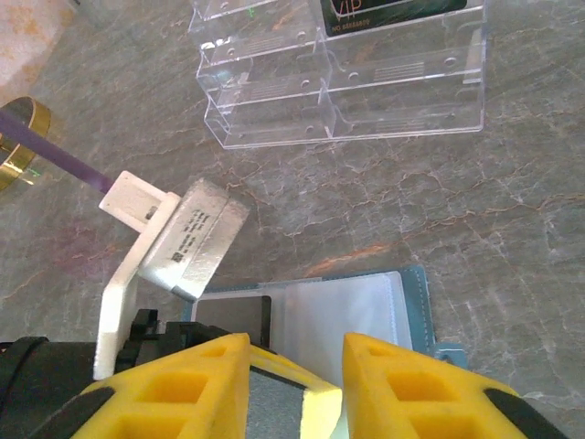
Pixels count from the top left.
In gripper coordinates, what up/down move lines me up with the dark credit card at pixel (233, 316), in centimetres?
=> Move 8.1 cm down.
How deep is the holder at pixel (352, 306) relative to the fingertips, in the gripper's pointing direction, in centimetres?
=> 8.8 cm in the pointing direction.
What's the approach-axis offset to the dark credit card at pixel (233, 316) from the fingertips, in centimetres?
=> 10.4 cm from the fingertips.
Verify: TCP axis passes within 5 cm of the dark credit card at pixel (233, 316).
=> no
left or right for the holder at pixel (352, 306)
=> Right, no doubt.
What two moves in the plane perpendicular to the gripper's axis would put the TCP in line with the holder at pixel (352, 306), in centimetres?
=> It's 3.1 cm right and 5.9 cm down.
